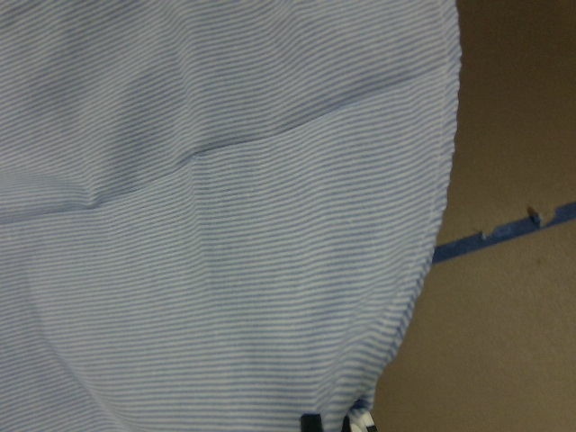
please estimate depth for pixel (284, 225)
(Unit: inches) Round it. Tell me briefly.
That's 8 inches.
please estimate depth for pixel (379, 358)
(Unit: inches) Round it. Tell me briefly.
That's 6 inches.
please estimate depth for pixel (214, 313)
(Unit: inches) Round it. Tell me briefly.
That's 8 inches.
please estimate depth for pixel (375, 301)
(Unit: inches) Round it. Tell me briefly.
That's 7 inches.
